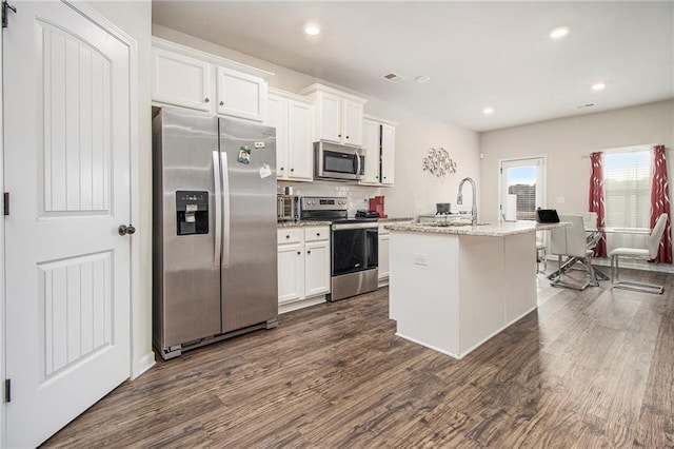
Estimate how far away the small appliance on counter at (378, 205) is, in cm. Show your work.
Opposite edges: (380, 195), (380, 218)
True size ≈ 33.7 cm
Apparent size = 218 - 195 = 23 px
Focal length ≈ 330 px
Distance = focal length × true size / apparent size = 330 × 33.7 / 23 = 483.5 cm
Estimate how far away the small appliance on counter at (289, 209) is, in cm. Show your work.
Opposite edges: (287, 194), (287, 221)
True size ≈ 29.8 cm
Apparent size = 221 - 194 = 27 px
Distance = focal length × true size / apparent size = 330 × 29.8 / 27 = 364.2 cm
